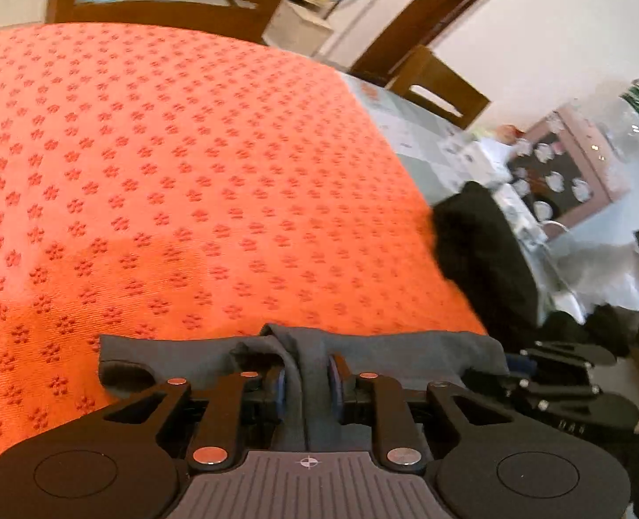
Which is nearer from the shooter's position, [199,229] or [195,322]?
[195,322]

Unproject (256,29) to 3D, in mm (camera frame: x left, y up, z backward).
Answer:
(114, 441, -514)

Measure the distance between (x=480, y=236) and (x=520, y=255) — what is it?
6.6 cm

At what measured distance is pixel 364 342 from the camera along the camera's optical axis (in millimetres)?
183

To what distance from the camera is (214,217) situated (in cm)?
19.5

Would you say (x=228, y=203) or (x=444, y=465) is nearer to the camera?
(x=444, y=465)

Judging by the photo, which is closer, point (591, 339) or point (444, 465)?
point (444, 465)

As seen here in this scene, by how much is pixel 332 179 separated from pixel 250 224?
4.06 inches

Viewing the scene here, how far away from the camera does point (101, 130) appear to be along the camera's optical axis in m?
0.170

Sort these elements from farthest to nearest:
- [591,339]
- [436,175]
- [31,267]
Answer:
[436,175] → [591,339] → [31,267]

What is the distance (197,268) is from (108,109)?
0.136 meters

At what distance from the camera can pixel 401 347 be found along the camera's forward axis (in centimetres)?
19.7

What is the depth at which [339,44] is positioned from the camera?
7.747 feet

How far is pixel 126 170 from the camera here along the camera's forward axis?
171mm

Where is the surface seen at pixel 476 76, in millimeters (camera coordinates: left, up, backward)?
(-554, 651, -948)

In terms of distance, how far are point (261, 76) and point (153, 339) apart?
0.901 feet

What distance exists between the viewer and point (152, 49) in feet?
0.750

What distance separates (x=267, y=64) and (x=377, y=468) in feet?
1.218

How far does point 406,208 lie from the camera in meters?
0.337

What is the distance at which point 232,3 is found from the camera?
0.447 metres

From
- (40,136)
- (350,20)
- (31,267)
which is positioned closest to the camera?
(31,267)

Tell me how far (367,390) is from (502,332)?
0.334 m

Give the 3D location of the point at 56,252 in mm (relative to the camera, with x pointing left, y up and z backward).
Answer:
(133, 6, -129)
